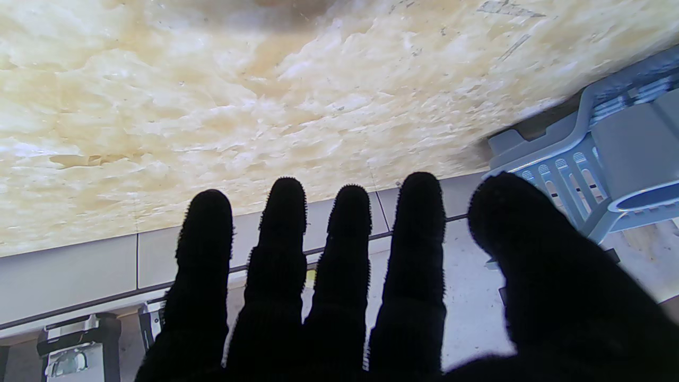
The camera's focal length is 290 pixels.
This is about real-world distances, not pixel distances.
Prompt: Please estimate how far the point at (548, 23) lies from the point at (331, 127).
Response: 20.6 cm

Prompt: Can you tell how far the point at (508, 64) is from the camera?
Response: 27.8 cm

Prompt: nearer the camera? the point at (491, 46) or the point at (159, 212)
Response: the point at (491, 46)

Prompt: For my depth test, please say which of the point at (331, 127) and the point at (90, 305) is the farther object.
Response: the point at (90, 305)

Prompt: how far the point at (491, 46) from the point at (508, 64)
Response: 4.7 cm

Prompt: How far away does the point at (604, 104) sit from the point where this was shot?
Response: 34.9 cm

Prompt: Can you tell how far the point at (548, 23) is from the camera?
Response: 23.2 cm

